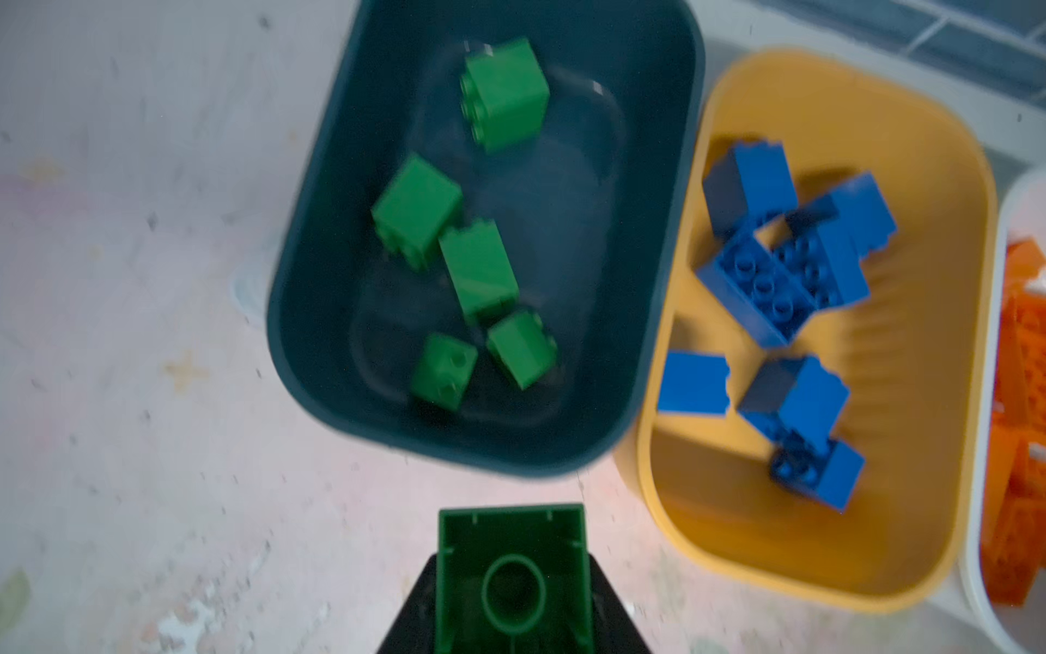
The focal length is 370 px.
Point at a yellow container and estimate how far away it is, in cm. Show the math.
Position in the image: (866, 559)
Endpoints: (767, 587), (894, 84)
Apparent size = √((894 - 767)² + (587 - 84)²) = 519 px
True size ≈ 24.3 cm
Depth = focal length × true size / apparent size = 370 × 24.3 / 519 = 17.3 cm
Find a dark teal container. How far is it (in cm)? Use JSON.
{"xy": [579, 194], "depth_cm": 23.4}
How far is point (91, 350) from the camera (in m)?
0.20
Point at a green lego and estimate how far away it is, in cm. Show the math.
Position in the image: (503, 78)
Endpoints: (462, 111), (545, 79)
Apparent size = √((545 - 462)² + (111 - 79)²) = 89 px
True size ≈ 5.0 cm
Depth = focal length × true size / apparent size = 370 × 5.0 / 89 = 20.8 cm
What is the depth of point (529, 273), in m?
0.23
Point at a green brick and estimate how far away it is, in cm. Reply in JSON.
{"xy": [441, 373], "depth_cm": 18.8}
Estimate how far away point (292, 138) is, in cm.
22.2
